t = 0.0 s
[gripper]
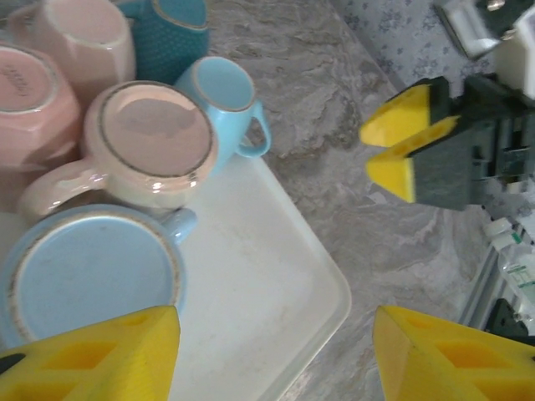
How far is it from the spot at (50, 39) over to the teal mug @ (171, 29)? 0.091m
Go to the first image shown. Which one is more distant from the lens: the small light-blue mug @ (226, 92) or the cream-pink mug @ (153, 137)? the small light-blue mug
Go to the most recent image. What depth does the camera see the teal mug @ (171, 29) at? 0.273m
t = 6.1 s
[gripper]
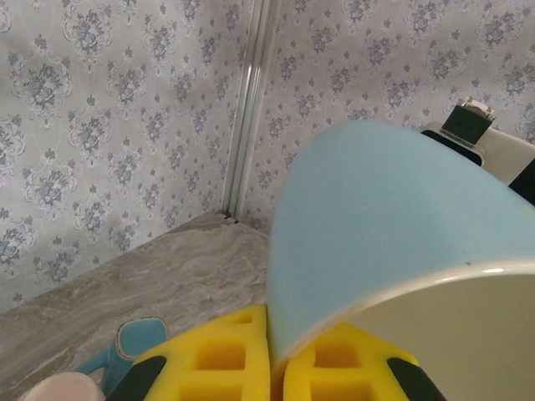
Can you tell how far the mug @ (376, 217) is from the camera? 0.069m
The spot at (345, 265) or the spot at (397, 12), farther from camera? the spot at (397, 12)
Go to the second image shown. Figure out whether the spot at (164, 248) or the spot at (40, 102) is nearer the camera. the spot at (40, 102)
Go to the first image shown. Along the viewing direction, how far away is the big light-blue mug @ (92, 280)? 0.192m
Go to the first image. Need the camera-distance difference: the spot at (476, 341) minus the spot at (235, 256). -0.263m
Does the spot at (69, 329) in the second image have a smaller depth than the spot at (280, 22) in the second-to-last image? yes
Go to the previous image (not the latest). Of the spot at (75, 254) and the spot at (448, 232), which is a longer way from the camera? the spot at (448, 232)
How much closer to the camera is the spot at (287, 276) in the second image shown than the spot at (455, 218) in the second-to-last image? 0.480m
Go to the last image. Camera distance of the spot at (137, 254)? 0.597m
